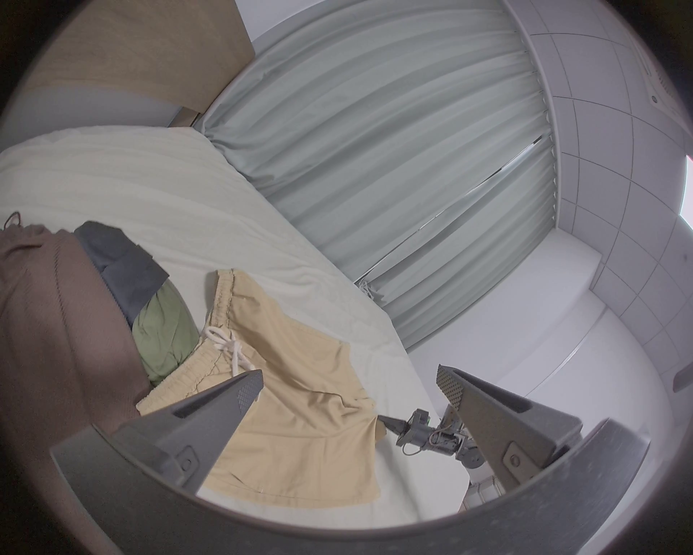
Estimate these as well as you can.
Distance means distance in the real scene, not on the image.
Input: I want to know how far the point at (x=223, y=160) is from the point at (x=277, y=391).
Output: 100.7 centimeters
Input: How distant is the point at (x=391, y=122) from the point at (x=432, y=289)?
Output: 144.2 centimeters
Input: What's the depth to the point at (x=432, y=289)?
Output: 172.5 centimeters
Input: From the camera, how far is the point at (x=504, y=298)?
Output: 179.5 centimeters
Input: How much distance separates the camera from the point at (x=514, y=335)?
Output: 157.1 centimeters
